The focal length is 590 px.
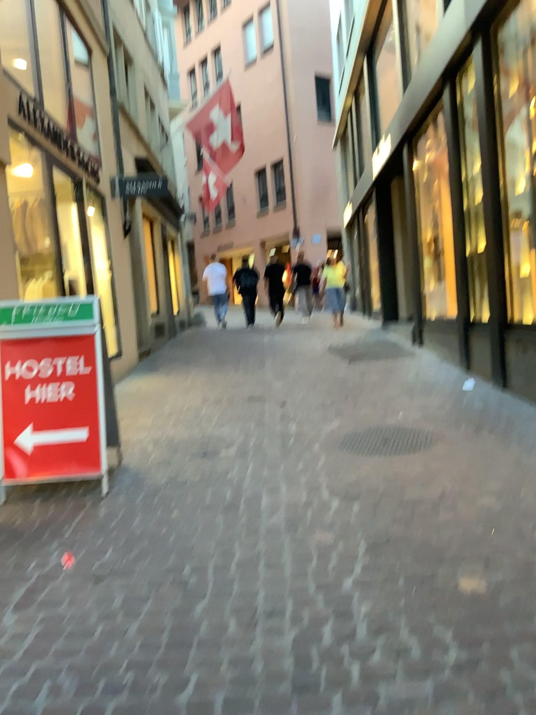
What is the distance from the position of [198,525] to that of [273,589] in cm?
81

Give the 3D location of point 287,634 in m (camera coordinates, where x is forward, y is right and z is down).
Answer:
(2.10, 0.07, 1.01)

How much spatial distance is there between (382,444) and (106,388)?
2.00 m

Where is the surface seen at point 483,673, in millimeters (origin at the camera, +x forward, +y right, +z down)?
(1804, 657, 983)

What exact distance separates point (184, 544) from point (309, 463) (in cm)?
137

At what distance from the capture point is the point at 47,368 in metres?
3.57

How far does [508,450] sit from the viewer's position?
3.87m

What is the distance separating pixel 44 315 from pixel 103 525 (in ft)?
4.49

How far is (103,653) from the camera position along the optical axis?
6.71 ft

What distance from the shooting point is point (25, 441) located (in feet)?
11.5

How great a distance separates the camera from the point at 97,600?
7.86ft

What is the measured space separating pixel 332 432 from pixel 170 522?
1911mm

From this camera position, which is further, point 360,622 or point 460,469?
point 460,469

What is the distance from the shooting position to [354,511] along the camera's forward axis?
3.16 meters

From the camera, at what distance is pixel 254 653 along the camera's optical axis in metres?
2.01

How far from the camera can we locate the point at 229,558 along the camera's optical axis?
273 cm

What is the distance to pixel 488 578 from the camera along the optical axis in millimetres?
2320

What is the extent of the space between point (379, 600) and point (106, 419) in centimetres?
234

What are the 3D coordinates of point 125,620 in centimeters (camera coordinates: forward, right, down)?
(224, -53, 102)
